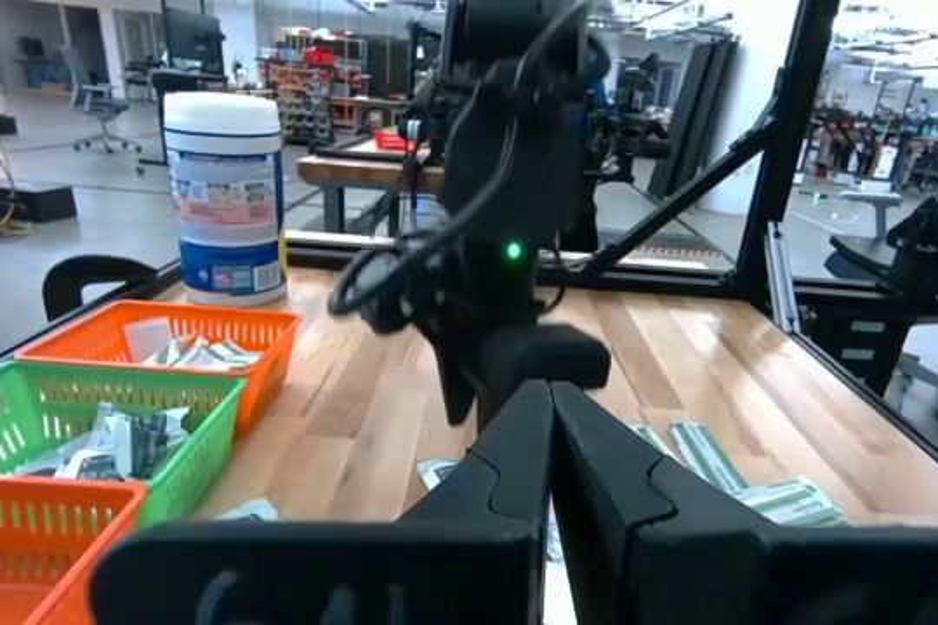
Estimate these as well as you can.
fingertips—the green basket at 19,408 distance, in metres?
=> 0.412 meters
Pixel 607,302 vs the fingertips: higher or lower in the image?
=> Higher
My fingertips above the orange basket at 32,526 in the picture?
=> Yes
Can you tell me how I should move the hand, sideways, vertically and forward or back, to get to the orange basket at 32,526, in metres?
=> Left: 0.233 meters, down: 0.126 meters, forward: 0.115 meters
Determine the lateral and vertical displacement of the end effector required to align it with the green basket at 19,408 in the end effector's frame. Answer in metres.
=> Left: 0.325 meters, down: 0.123 meters
